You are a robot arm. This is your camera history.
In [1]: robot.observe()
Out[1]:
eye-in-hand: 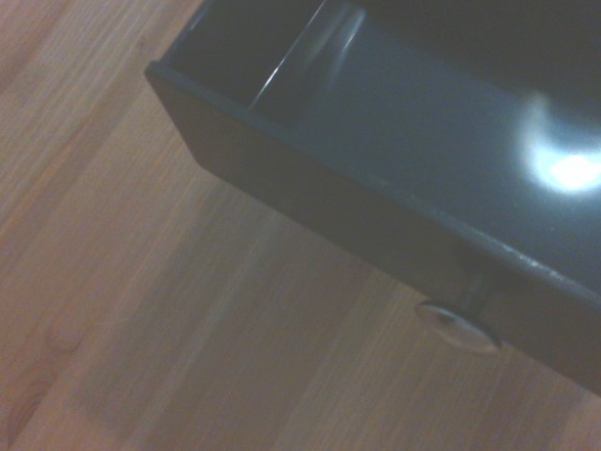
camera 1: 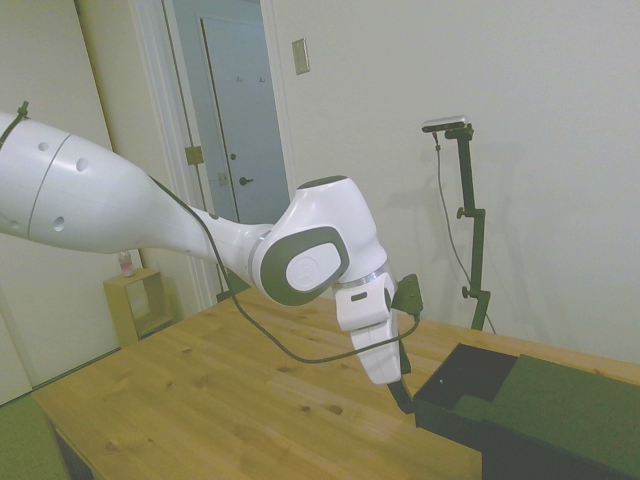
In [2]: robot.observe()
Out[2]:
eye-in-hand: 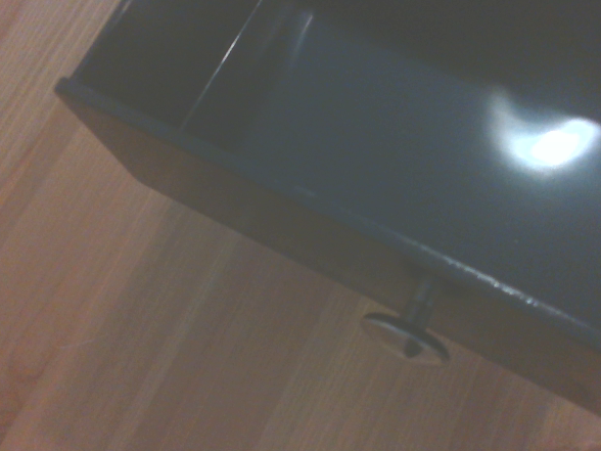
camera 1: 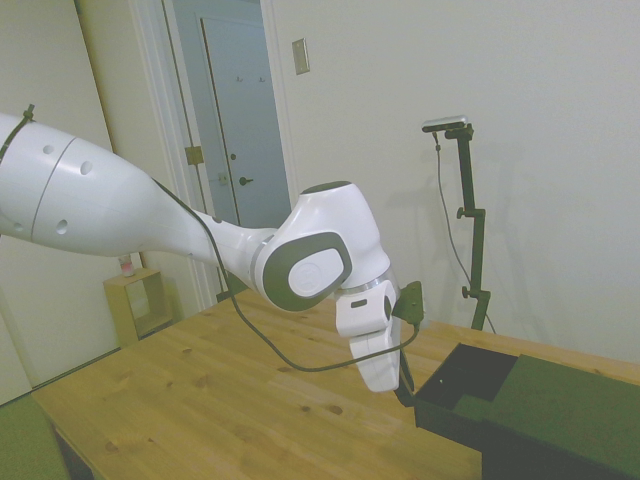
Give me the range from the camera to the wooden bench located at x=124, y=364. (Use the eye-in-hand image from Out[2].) 25.7 centimeters.
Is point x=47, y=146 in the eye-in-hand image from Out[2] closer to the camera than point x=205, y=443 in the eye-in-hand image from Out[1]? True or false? False.
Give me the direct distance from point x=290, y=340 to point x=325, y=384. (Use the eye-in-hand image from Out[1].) 2.3 centimeters.
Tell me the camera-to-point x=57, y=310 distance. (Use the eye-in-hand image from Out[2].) 26.6 centimeters.
